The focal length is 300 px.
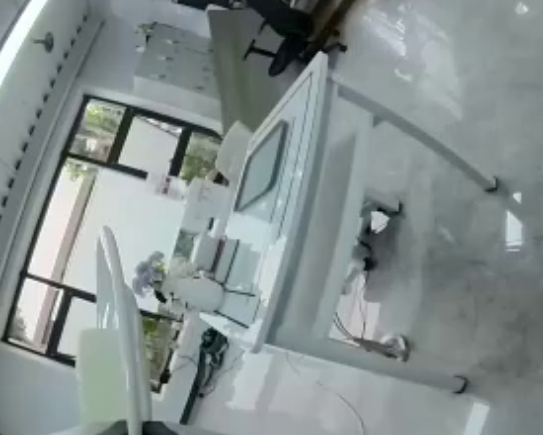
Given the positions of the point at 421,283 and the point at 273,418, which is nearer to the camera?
the point at 421,283

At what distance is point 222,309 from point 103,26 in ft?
15.39

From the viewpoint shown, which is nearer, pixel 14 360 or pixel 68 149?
pixel 14 360

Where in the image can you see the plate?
(131, 360)

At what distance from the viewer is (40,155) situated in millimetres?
2879

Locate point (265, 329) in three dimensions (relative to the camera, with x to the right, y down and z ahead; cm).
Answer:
(-0.3, 24.2, 64.7)

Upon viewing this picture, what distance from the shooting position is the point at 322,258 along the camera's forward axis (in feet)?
2.79

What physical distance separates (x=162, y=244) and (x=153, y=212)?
43.9 cm

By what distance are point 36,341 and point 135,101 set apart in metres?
3.49

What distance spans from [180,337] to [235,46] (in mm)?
3542

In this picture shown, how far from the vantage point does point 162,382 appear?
10.228 feet

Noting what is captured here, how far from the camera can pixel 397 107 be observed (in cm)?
193.4

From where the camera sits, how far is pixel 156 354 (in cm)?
325.2

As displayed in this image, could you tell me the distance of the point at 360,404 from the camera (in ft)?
4.16

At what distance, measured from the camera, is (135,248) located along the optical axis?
11.356 feet

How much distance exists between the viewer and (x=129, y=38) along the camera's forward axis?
148.75 inches

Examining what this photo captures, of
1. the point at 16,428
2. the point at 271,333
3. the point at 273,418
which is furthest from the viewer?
the point at 16,428

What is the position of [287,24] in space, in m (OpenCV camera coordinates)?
(0.254, -1.787, 2.802)
